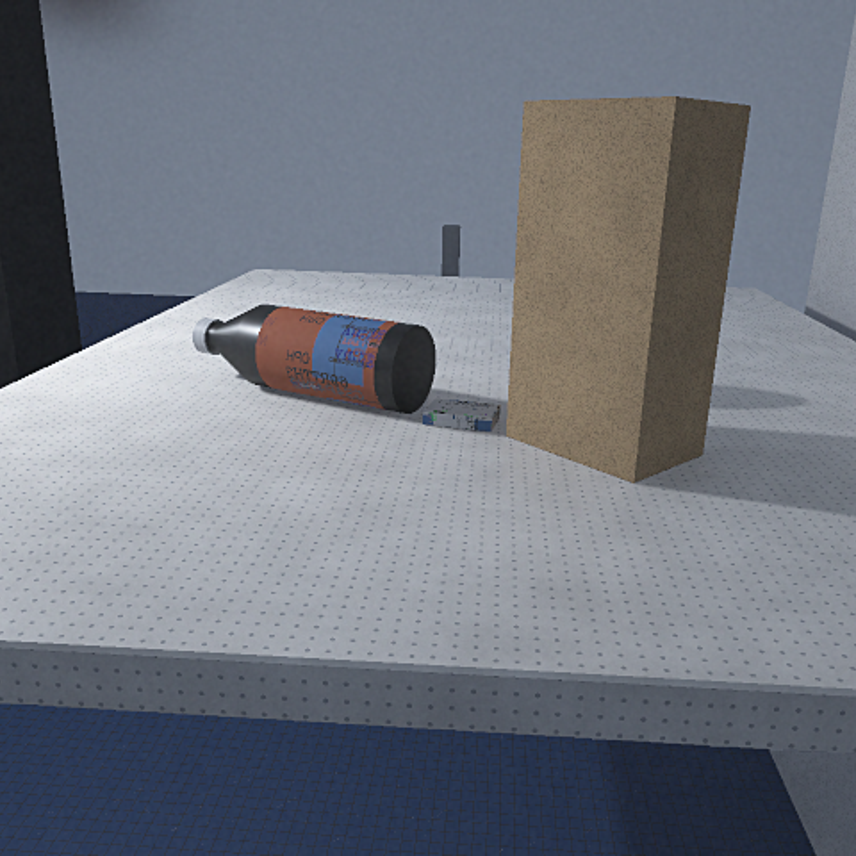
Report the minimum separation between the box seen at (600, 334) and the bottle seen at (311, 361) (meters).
0.082 m

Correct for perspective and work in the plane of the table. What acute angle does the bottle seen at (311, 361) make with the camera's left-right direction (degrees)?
29 deg

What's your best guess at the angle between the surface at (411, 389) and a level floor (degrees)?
90 deg

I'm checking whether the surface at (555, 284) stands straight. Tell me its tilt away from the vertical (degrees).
0 deg

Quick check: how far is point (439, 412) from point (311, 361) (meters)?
0.106 m

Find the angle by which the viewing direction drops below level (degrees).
19 deg

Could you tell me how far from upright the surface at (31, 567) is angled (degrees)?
90 deg

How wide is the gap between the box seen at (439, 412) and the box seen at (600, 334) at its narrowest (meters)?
0.013 m

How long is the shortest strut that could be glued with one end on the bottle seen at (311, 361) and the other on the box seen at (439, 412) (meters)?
0.013 m

